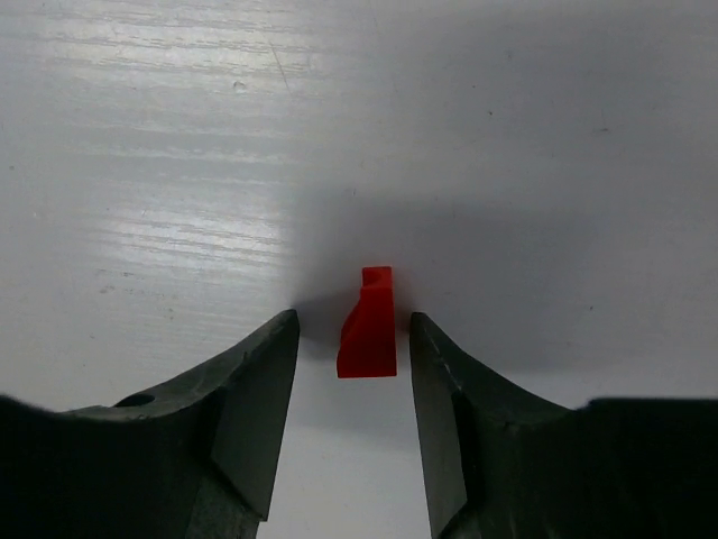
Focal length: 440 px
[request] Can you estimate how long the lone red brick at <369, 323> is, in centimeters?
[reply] approximately 3.4 cm
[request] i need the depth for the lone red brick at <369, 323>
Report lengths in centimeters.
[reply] approximately 13.7 cm
